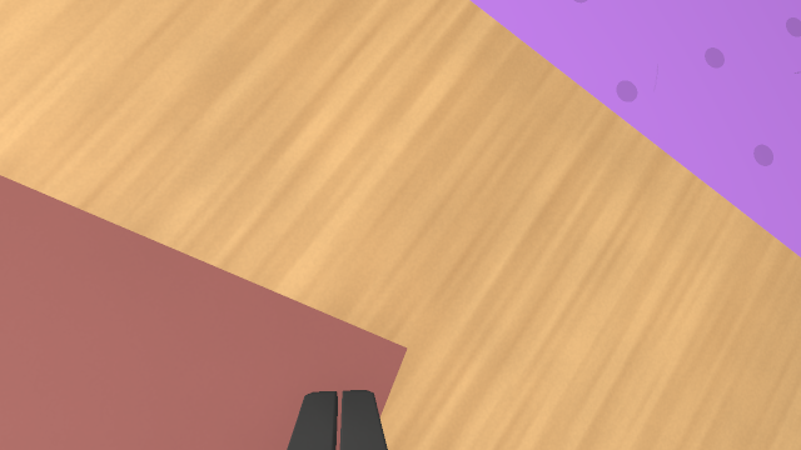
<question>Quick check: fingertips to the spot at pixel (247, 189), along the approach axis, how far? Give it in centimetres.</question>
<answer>4.0 centimetres</answer>
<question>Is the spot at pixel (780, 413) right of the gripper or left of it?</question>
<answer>Right</answer>
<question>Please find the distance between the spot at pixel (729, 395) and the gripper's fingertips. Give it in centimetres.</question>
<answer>9.8 centimetres</answer>
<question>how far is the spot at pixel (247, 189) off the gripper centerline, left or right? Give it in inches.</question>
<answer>0.8 inches to the left</answer>
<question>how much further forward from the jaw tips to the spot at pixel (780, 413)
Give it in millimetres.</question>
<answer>8 millimetres</answer>
